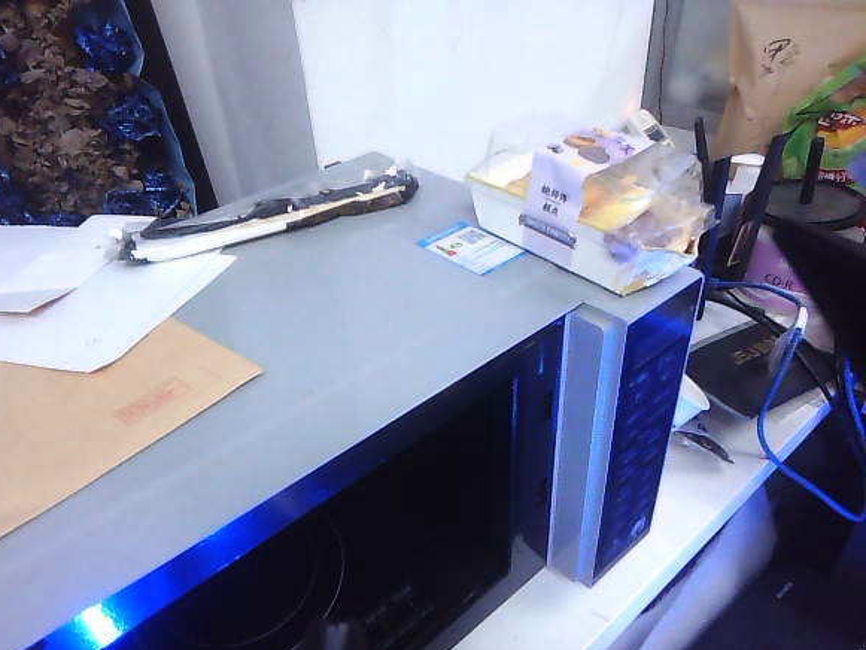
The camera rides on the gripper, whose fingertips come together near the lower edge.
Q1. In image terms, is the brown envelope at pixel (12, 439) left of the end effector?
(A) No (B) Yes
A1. B

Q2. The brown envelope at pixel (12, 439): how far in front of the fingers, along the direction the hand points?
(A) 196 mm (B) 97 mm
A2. A

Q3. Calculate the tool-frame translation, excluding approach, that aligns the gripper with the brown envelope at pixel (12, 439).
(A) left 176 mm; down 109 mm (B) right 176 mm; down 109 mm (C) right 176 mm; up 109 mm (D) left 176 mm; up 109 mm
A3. A

